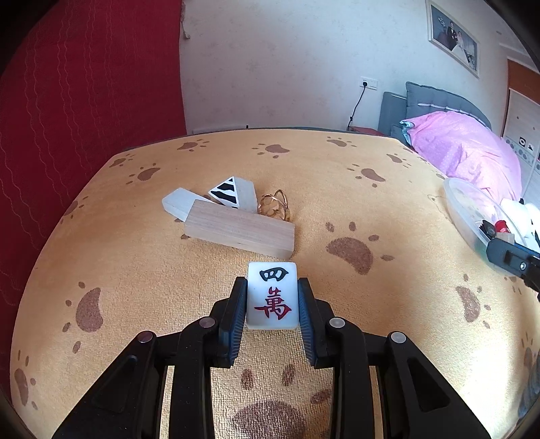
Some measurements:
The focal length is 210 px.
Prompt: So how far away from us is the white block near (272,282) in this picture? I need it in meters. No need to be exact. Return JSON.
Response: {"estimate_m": 0.12}

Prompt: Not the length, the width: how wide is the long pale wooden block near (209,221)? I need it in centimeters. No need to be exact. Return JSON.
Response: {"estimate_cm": 3}

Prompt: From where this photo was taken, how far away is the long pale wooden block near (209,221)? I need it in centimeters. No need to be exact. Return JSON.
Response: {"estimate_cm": 16}

